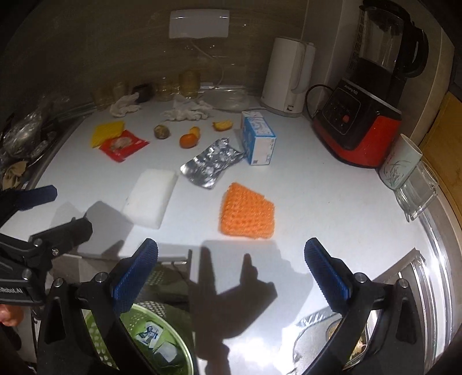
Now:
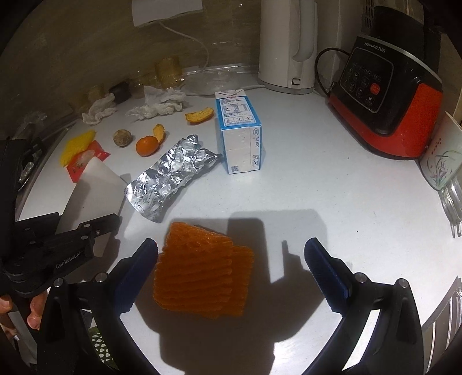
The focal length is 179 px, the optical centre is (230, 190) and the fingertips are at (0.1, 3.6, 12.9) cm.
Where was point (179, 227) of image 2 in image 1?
[238, 187]
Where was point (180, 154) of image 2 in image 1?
[217, 149]
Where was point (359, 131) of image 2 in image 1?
[332, 146]
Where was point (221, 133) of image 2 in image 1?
[254, 139]
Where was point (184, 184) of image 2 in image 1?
[223, 168]
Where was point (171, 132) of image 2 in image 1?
[203, 134]
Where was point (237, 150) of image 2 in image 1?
[259, 151]
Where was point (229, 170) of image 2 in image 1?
[251, 162]
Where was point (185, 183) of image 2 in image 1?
[224, 167]
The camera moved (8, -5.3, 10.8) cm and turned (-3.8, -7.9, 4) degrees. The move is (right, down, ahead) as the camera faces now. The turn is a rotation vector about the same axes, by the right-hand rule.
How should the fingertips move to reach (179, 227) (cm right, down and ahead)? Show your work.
In image 1: (238, 187)
Lens distortion: small
Without the rotation = (238, 187) rotated by (3.8, 7.9, -4) degrees = (262, 174)
Shift in x = 262 - 179 = 83 px
Pixels from centre = 262 - 230 = 32 px
Depth = (focal length * move right - pixels from centre * move ahead) / shift = (179 * 8 - 32 * 10.8) / 83 = (1432 - 345.6) / 83 = 1086.4 / 83 = 13.1 cm
Right of the camera ~ -3.9 cm
Down from the camera ~ 2.9 cm
From the fingertips = (right, down, depth) - fingertips = (-3.9, 2.9, 13.1) - (0.1, 3.6, 12.9) = (-4.0, -0.7, 0.2) cm
Would closing now pinch that exact spot? maybe
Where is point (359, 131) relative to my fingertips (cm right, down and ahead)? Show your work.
In image 1: (332, 146)
Lens distortion: too large to triangulate
Estimated depth ~ 22.6 cm
Right of the camera ~ 21.4 cm
Down from the camera ~ -9.7 cm
From the fingertips = (right, down, depth) - fingertips = (21.4, -9.7, 22.6) - (0.1, 3.6, 12.9) = (21.3, -13.3, 9.7) cm
Would closing now pinch that exact spot? no
